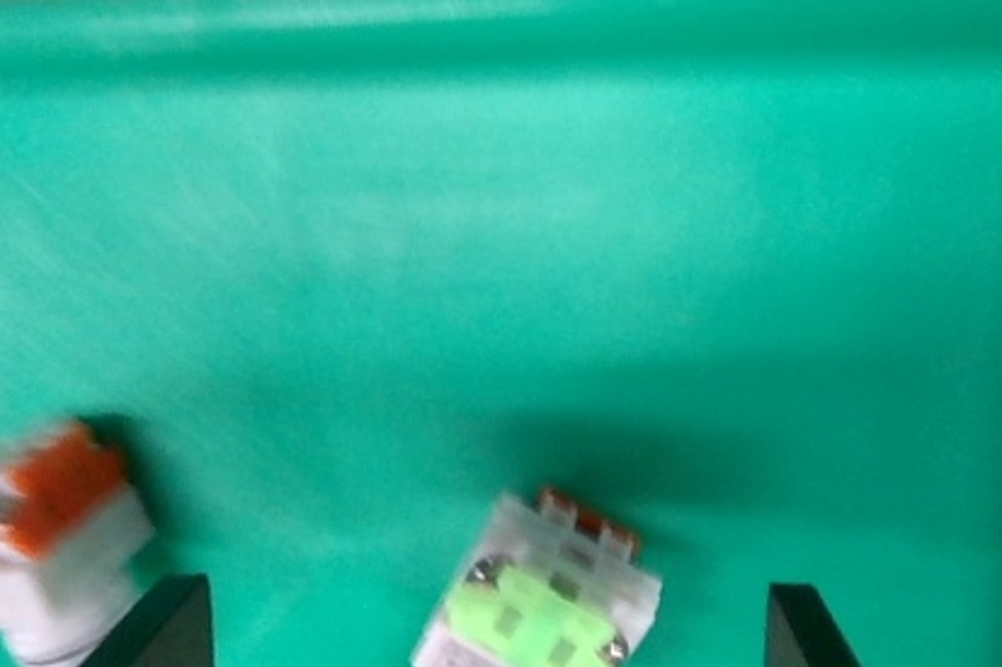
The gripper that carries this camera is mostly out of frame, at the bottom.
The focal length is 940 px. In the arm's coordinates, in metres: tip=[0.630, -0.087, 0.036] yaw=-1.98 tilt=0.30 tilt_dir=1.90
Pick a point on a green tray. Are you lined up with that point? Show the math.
Green tray: at (862, 265)
Going straight down, the gripper lands at: (511, 588)
Error right in the image ≈ 0.061 m
Error up in the image ≈ 0.059 m
Image right, in the arm's axes = (cos(yaw), sin(yaw)) = (cos(-1.98), sin(-1.98)) = (-0.398, -0.917)
Image up, in the arm's axes = (-sin(yaw), cos(yaw)) = (0.917, -0.398)
Move = error right * image right + error up * image up = 0.061 * (-0.398, -0.917) + 0.059 * (0.917, -0.398) = (0.030, -0.079) m
Target = tip + move = (0.630, -0.087) + (0.030, -0.079) = (0.660, -0.166) m
Distance to move = sqrt(0.030^2 + (-0.079)^2) = 0.085 m
Lined up (within 0.02 m)? 0.085 >= 0.02, so no
